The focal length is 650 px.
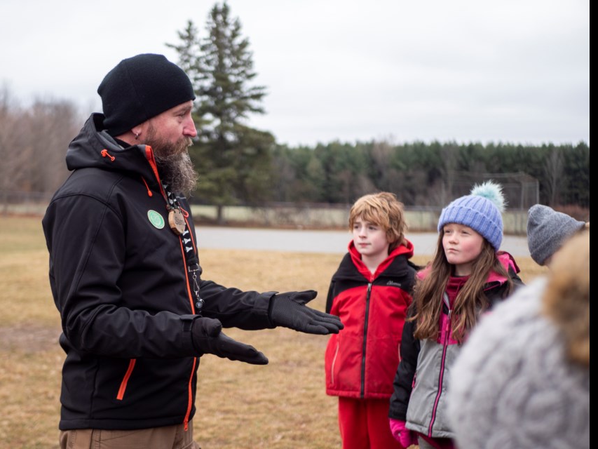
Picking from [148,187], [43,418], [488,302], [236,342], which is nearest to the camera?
[236,342]

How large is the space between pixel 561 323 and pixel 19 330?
29.0 ft

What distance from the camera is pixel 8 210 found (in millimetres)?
34900

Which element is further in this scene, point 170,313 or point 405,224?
point 405,224

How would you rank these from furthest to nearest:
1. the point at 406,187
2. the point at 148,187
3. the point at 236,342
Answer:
1. the point at 406,187
2. the point at 148,187
3. the point at 236,342

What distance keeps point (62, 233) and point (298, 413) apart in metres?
3.77

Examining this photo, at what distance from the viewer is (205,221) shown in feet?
95.7

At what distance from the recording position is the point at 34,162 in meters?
41.1

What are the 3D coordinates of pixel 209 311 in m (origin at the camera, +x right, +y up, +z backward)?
(-0.36, -0.34, -2.56)

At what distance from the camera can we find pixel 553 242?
2866 mm

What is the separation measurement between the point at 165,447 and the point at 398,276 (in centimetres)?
150

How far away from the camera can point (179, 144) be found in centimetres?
238

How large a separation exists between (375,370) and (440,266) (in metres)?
0.62

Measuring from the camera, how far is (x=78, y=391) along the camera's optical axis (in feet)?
6.87

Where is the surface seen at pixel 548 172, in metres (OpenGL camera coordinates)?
(1.79, 0.37, -4.66)

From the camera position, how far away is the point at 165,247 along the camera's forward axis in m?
2.15

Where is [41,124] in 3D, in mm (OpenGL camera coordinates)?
(-17731, 6866, -44251)

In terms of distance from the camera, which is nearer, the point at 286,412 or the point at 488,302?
the point at 488,302

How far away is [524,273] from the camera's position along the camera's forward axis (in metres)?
4.80

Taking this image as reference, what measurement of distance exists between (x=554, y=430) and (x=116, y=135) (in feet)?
6.45

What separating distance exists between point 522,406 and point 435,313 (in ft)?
6.63

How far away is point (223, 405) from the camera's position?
5.57 metres

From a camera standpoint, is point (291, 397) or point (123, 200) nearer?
point (123, 200)
